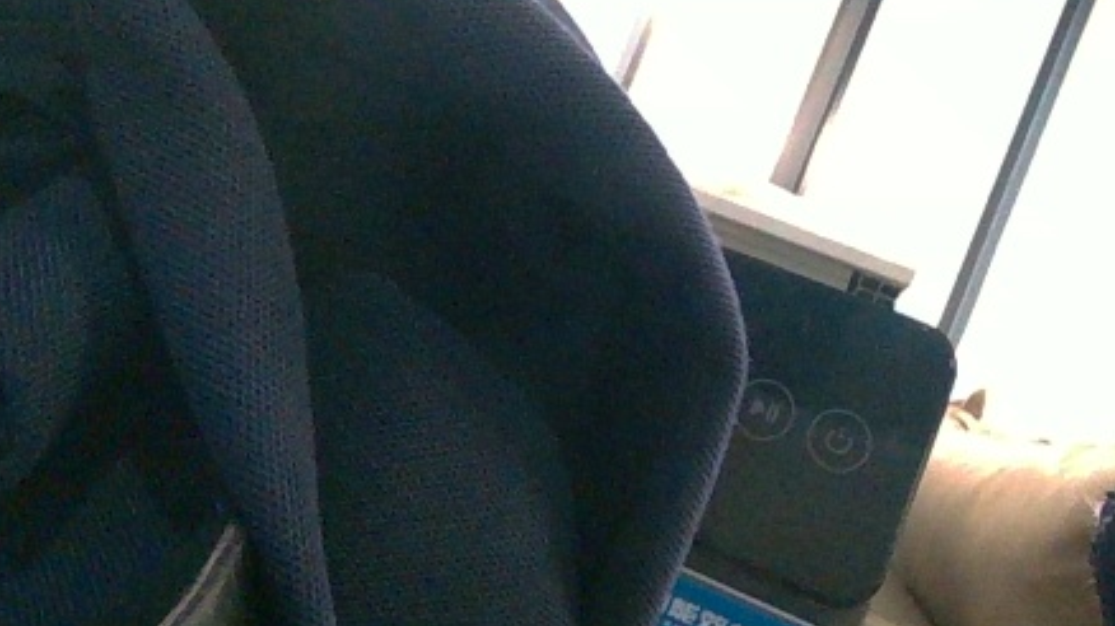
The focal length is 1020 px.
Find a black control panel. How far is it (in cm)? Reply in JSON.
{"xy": [838, 444], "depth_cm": 28.4}
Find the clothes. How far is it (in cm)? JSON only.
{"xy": [263, 314], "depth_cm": 9.3}
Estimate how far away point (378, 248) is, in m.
0.126
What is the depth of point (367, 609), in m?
0.108
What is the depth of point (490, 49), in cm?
11.3
